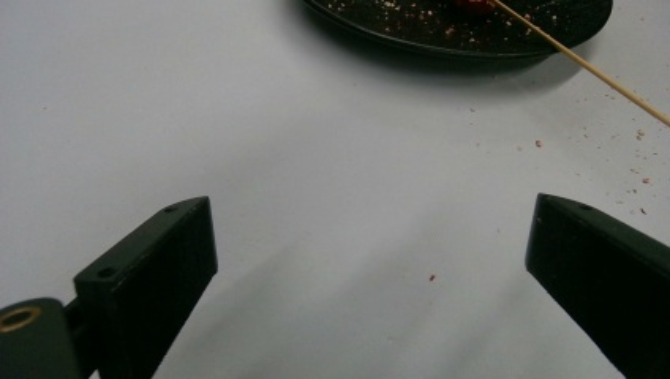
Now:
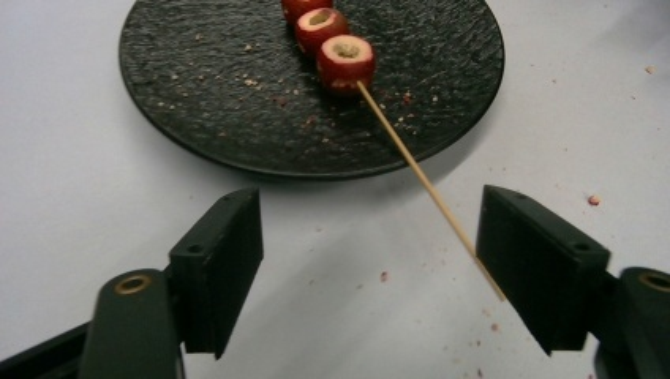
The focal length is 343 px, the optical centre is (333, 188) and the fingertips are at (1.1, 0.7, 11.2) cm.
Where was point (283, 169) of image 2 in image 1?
[423, 41]
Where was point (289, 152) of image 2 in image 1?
[427, 24]
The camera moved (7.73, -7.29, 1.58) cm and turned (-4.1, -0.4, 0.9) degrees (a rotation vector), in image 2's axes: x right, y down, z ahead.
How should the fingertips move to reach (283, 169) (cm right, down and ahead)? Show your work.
Same point in image 1: (423, 41)
Lens distortion: small
With the camera's turn undone = (423, 41) rotated by (4.1, 0.4, -0.9) degrees = (426, 9)
Disparity in y = 9 − 169 = -160 px
Pixels from centre = 9 − 188 = -179 px
Depth = (focal length × move down − pixels from centre × move ahead) ÷ disparity = (343 × (-7.29) − (-179) × 1.58) ÷ (-160) = (-2500.47 − (-282.82)) ÷ (-160) = -2217.65 ÷ (-160) = 13.9 cm
Right of the camera = (x − centre x) × depth ÷ focal length = (283 − 333) × 13.9 ÷ 343 = -2.0 cm
Down from the camera = (y − centre y) × depth ÷ focal length = (169 − 188) × 13.9 ÷ 343 = -0.8 cm
Offset = (right, down, depth) − fingertips = (-2.0, -0.8, 13.9) − (1.1, 0.7, 11.2) = (-3.1, -1.5, 2.7) cm
If I closed now, would that point be between the fingertips? no
